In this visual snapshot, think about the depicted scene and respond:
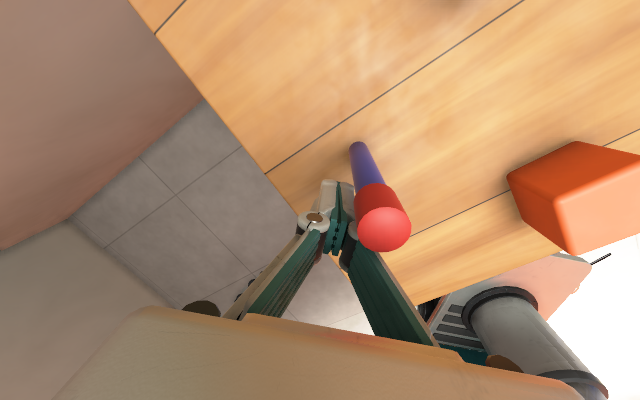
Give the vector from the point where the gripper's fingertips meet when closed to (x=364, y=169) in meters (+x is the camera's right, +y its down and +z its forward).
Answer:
(0.016, -0.021, -0.027)

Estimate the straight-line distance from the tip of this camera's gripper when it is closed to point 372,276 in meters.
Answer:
0.077

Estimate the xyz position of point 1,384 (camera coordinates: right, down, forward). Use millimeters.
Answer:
(-1211, 701, 914)

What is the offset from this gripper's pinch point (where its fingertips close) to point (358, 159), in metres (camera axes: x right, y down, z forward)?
(0.016, -0.031, -0.004)

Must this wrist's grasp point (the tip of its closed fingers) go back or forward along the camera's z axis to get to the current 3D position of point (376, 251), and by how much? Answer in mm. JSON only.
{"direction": "back", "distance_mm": 69}

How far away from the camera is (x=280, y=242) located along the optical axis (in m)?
1.314

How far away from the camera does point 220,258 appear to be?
1.390 meters

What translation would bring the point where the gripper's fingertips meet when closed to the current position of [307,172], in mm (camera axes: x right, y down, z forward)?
(-23, -30, 62)

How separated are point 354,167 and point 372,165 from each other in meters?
0.014

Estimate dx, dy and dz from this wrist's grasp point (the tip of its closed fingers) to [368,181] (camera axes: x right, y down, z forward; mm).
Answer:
(15, -13, -45)

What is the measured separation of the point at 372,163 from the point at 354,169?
12 millimetres

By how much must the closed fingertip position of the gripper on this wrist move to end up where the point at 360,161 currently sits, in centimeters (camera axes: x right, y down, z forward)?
(1.7, -2.9, -1.0)

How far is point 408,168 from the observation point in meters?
0.226

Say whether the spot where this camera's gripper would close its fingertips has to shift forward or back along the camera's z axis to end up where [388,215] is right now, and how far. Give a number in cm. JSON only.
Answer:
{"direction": "back", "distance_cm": 7.8}

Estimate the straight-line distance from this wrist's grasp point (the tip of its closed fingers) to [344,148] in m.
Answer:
0.072

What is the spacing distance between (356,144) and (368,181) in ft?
0.295

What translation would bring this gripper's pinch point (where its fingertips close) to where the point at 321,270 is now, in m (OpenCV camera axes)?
(-0.002, 0.402, 1.208)

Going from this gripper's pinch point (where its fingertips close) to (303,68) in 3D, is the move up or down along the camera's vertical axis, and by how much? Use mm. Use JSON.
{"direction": "up", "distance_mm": 110}

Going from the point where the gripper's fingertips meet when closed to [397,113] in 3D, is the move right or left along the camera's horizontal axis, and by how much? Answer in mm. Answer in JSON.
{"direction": "right", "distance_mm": 56}

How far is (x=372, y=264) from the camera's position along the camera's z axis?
104 millimetres
